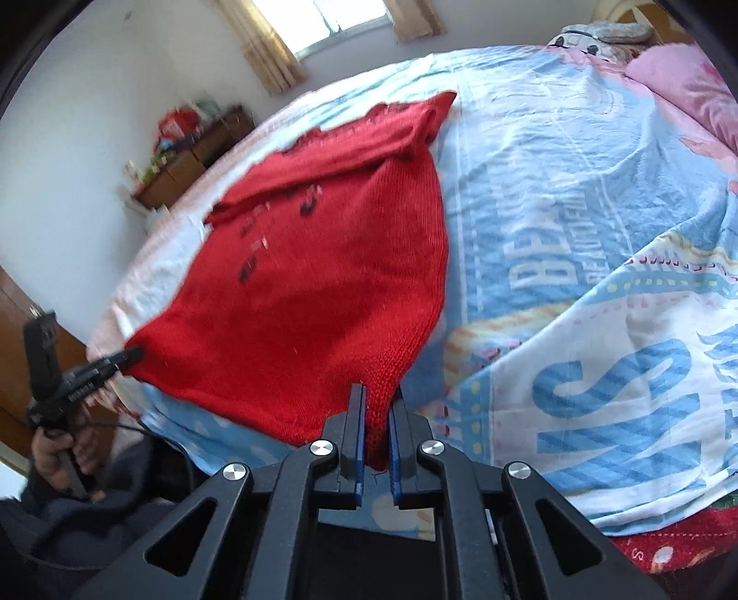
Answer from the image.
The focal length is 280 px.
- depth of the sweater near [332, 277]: 8.1 inches
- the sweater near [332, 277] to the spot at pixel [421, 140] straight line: 6.6 inches
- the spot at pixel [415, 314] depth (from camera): 6.3 inches
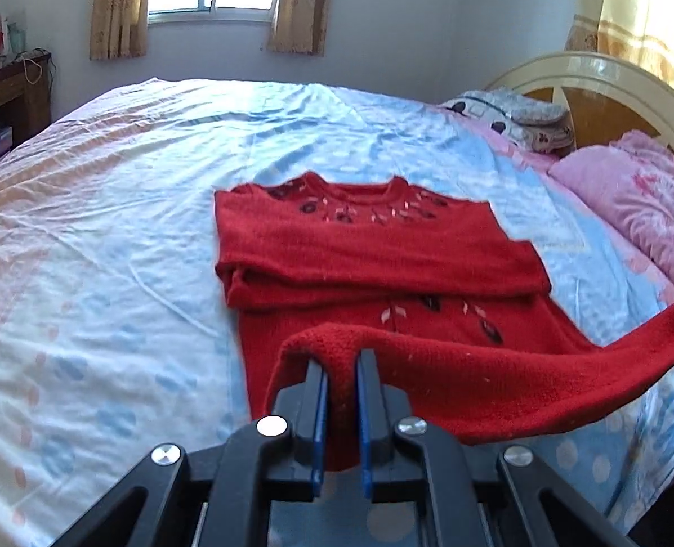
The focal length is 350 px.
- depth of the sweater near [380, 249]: 14.1 inches
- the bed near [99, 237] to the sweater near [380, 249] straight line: 12.4 inches
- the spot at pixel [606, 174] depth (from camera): 28.4 inches
